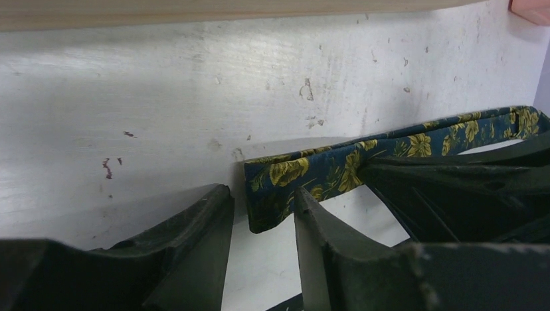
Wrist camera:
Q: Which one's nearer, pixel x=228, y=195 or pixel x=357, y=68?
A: Pixel x=228, y=195.
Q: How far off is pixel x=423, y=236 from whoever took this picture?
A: Roughly 19.7 cm from the viewpoint.
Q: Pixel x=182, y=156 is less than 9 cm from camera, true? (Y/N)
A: N
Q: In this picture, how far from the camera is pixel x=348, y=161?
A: 19.6 cm from the camera.
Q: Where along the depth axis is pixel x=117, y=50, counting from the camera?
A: Roughly 10.9 cm from the viewpoint.
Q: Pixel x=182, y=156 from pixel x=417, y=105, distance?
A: Somewhere around 22.7 cm.
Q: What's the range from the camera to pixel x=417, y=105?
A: Around 26.9 cm.
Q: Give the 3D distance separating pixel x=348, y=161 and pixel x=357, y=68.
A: Approximately 6.6 cm.
